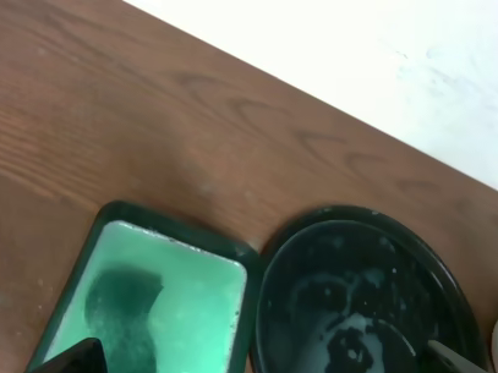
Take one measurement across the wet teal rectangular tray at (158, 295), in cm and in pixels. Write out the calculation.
True size ≈ 19.6 cm
Edge pixels: (59, 301), (244, 366)
Apparent size = √((244 - 59)² + (366 - 301)²) = 196 px
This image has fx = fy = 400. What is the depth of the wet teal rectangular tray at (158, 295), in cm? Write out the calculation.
Depth = focal length · true size / apparent size = 400 · 19.6 / 196 = 40.0 cm
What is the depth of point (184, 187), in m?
0.498
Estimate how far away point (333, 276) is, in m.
0.527
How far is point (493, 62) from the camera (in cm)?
57.3
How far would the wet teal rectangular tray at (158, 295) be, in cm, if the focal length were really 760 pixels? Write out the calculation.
Depth = focal length · true size / apparent size = 760 · 19.6 / 196 = 76.0 cm
